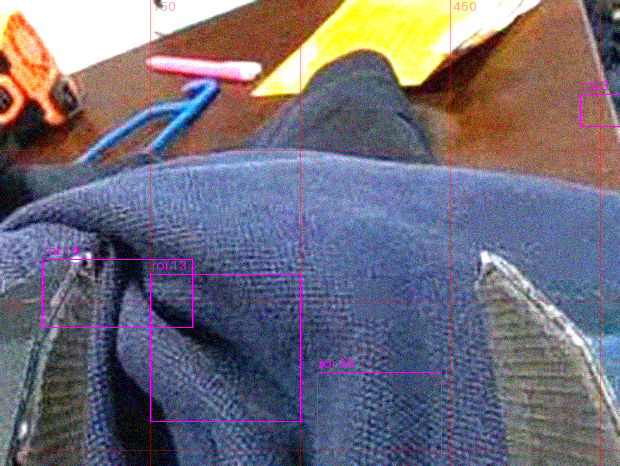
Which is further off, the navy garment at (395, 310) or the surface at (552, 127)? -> surface at (552, 127)
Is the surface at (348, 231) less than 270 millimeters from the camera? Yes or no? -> yes
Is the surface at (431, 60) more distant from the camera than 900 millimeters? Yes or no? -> no
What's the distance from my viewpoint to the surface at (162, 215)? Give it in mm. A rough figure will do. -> 208
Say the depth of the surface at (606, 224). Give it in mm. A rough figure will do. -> 222
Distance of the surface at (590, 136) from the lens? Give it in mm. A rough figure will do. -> 383
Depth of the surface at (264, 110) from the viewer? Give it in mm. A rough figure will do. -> 535
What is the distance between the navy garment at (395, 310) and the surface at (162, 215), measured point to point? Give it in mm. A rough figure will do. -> 56
